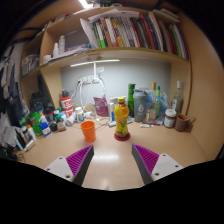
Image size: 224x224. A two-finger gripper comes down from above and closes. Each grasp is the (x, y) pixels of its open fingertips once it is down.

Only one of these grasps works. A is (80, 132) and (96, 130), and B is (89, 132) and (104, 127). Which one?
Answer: A

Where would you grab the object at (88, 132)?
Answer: [[80, 131], [96, 127]]

